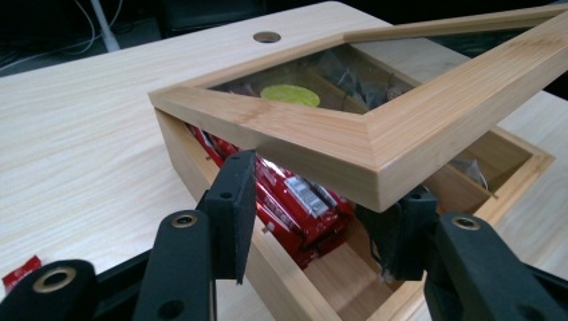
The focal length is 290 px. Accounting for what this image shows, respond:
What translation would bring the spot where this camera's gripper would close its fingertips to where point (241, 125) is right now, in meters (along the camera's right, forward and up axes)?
(-0.026, 0.002, 0.022)

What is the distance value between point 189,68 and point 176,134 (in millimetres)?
246

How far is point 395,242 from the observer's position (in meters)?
0.074

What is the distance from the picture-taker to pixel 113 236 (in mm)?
241

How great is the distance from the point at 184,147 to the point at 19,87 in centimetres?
33.4

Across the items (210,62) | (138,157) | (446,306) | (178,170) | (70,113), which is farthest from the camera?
(210,62)

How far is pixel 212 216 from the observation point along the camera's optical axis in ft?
0.240

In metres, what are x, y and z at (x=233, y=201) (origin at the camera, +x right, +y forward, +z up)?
(-0.013, 0.072, -0.010)

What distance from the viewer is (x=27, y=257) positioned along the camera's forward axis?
0.226 m

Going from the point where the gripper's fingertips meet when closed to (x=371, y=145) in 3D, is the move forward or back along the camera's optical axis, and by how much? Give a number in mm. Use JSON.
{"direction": "back", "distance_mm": 38}

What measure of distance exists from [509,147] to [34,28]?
205.7 centimetres

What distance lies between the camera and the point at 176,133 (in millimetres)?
222

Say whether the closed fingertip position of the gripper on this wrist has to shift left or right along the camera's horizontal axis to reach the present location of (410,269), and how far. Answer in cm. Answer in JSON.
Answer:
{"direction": "right", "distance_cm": 2.4}

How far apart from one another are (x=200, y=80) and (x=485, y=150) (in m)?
0.254

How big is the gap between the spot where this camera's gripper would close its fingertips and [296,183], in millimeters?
88

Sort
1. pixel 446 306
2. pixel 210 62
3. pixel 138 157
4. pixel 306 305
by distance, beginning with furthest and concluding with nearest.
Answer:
pixel 210 62, pixel 138 157, pixel 306 305, pixel 446 306

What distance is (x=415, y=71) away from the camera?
0.217 metres

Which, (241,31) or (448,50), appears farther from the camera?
(241,31)

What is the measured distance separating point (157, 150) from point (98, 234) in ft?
0.339

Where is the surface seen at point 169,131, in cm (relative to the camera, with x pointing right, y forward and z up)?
(-9.1, 23.1, 2.3)

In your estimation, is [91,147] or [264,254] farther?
[91,147]

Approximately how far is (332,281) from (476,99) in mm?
172

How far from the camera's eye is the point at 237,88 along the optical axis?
10.42 inches

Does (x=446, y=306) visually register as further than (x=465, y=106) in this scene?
No

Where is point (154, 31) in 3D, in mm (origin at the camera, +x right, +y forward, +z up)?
(-874, 1952, 875)

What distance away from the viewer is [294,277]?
0.493ft

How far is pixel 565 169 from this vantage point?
12.54 inches
